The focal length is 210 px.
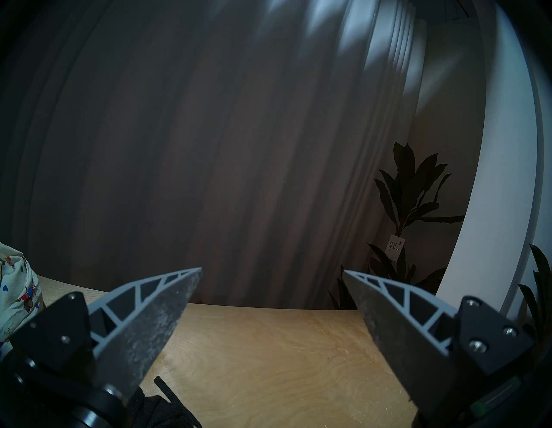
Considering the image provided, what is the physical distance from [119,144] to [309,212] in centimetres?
91.4

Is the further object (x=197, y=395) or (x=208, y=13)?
(x=208, y=13)

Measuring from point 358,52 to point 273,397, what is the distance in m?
1.535

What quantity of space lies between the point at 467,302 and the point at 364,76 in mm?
1432

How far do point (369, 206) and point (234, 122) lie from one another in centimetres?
95.2

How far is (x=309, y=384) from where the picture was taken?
1.084 ft

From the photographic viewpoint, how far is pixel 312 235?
116.0cm

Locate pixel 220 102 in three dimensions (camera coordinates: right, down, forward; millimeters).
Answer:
(-226, -475, 865)

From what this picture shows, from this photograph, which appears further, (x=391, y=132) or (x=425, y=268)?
(x=391, y=132)

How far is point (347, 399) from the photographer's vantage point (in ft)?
1.031

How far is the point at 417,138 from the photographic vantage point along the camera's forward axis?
53.53 inches

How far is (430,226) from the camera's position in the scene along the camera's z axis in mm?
1178

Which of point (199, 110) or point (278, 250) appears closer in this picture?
point (199, 110)

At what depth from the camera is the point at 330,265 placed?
125.6 cm

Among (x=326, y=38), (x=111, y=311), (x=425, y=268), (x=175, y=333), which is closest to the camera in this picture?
(x=111, y=311)

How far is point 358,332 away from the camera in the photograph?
57.3 cm

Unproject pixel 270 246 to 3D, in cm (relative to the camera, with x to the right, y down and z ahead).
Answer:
(-1.2, 17.2, 107.5)

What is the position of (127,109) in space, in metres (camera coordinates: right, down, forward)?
(-0.557, -0.399, 0.722)

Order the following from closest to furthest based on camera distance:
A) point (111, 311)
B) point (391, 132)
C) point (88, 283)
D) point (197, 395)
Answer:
point (111, 311), point (197, 395), point (88, 283), point (391, 132)

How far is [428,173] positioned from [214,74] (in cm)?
109.6

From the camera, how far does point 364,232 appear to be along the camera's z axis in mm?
1340

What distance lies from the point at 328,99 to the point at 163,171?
87.3 centimetres

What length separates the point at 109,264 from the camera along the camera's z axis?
79.3cm
